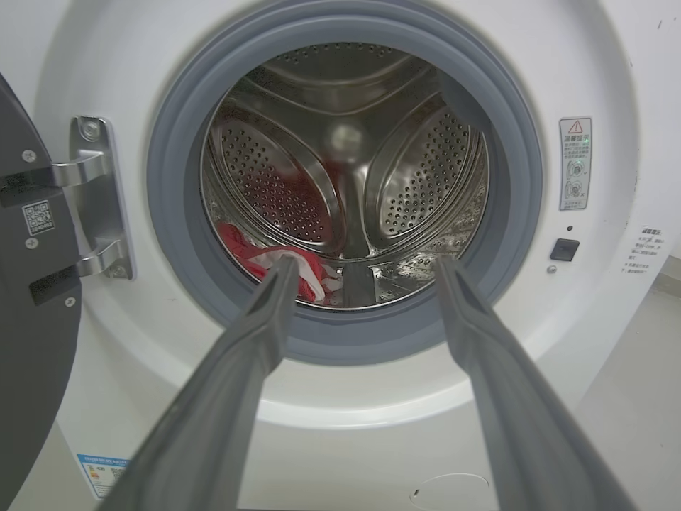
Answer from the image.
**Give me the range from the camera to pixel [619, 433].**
Around 0.684 m.

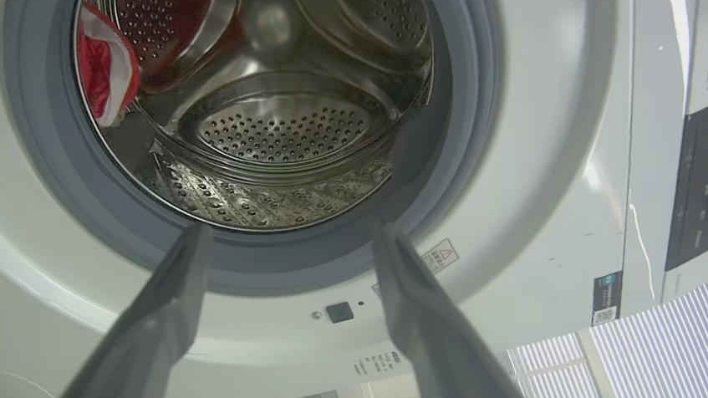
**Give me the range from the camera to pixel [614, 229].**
Around 0.355 m.

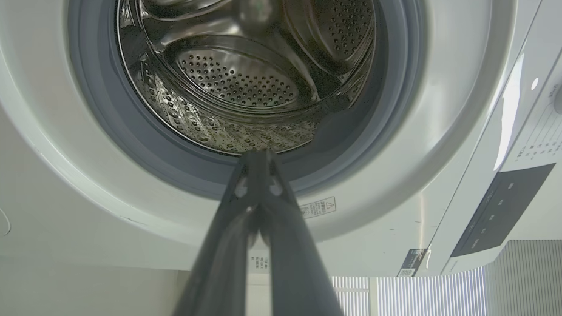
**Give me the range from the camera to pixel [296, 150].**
Around 0.402 m.

